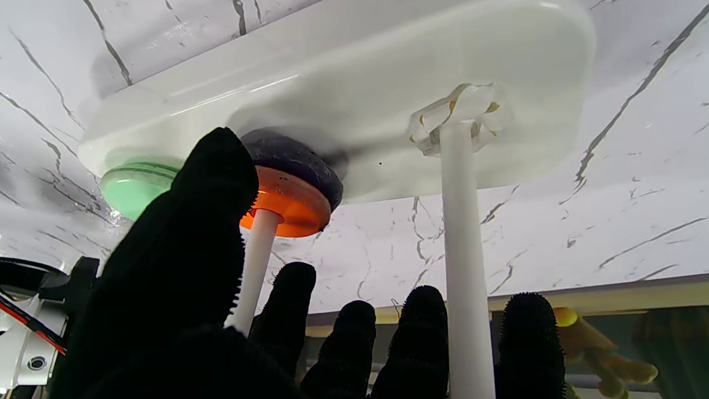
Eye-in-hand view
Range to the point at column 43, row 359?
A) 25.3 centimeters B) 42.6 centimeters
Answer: A
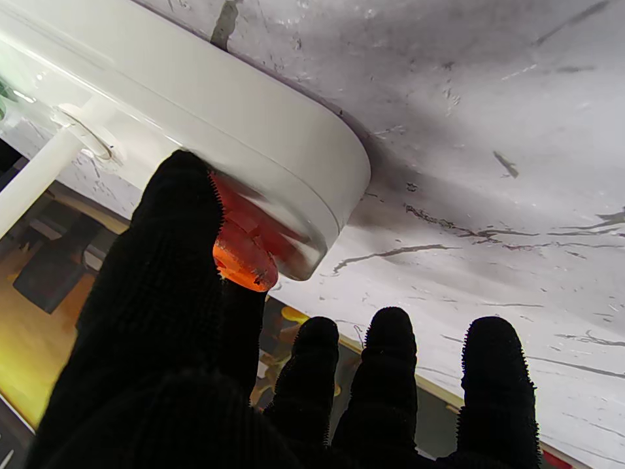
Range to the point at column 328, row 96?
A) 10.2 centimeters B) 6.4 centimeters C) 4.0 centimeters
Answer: A
